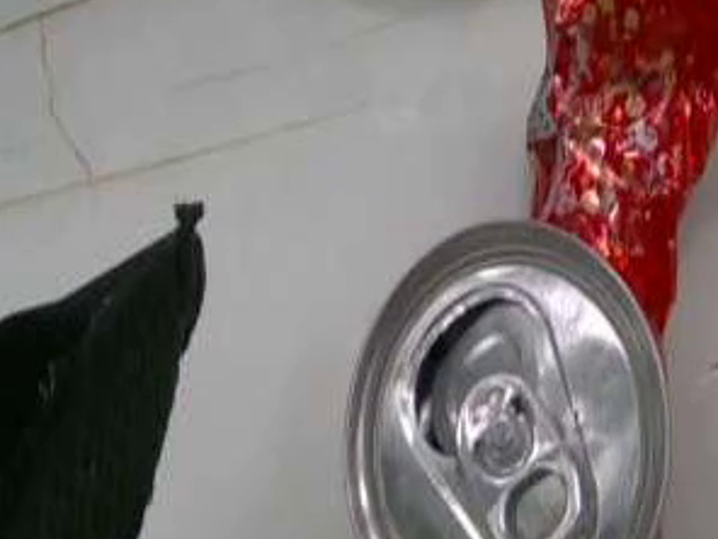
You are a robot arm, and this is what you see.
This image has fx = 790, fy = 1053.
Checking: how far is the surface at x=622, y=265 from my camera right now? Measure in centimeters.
14.5 centimeters.
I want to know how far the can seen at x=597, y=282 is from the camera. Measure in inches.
5.0 inches.
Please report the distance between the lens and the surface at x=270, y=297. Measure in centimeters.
21.0 centimeters.
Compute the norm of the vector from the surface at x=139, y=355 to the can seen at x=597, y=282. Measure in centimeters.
7.2 centimeters.
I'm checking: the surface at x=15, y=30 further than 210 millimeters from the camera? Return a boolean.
True
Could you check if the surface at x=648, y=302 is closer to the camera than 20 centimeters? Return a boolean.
True
